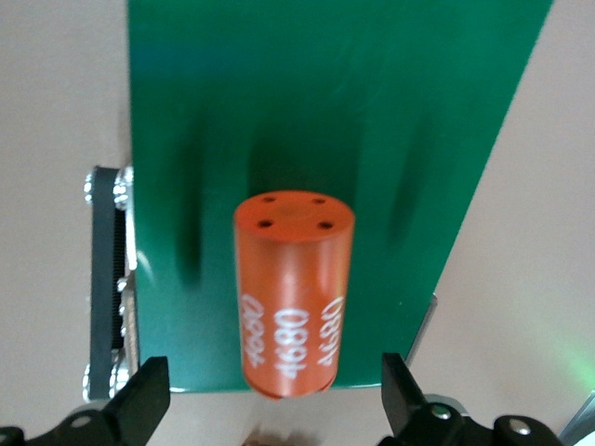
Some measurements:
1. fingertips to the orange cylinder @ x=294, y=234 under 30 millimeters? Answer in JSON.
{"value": false}
